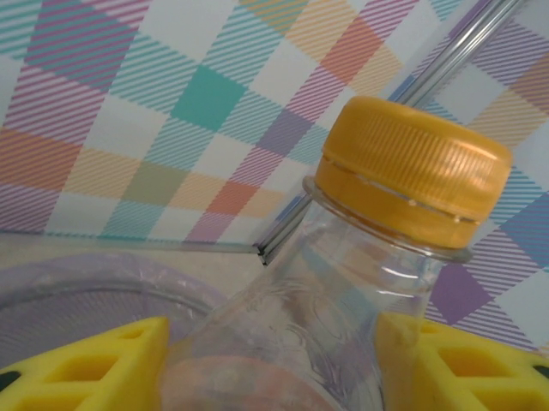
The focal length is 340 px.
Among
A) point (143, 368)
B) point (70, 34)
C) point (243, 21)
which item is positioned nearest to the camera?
point (143, 368)

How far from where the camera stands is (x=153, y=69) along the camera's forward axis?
42.2 cm

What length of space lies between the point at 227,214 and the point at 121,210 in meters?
0.225

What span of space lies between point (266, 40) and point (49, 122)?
0.981ft

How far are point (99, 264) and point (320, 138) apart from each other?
556mm

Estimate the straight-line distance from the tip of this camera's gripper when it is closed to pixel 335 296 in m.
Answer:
0.027

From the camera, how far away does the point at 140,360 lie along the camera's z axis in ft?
0.234

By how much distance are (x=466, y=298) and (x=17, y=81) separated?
2.412 ft

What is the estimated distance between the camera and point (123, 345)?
0.072 m

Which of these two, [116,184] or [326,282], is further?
[116,184]

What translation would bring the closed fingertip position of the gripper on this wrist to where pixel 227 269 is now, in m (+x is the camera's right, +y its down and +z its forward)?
(-0.092, 0.101, 0.640)

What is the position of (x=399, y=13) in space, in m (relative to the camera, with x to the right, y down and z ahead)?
(0.207, -0.310, 0.533)

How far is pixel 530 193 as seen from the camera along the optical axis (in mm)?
553

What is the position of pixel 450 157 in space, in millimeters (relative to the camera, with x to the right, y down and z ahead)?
(35, -9, 65)

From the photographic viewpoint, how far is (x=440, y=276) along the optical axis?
63.2 cm

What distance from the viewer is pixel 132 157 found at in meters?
0.506

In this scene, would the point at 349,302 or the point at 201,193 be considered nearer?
the point at 349,302

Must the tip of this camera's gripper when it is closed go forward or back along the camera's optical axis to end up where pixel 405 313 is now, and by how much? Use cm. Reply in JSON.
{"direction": "back", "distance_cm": 1.8}

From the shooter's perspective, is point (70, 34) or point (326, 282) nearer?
point (326, 282)

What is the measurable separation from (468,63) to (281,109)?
387mm

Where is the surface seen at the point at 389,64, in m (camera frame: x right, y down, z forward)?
(0.220, -0.260, 0.613)

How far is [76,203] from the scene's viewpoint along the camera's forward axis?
0.520 metres

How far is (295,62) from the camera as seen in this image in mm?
513

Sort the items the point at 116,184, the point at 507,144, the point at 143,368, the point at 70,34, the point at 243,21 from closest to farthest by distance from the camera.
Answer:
1. the point at 143,368
2. the point at 70,34
3. the point at 243,21
4. the point at 116,184
5. the point at 507,144

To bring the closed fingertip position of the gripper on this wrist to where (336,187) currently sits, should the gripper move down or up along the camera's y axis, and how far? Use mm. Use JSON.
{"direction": "up", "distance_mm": 39}

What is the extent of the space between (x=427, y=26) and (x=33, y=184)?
2.231ft

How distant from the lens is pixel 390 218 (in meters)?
0.069
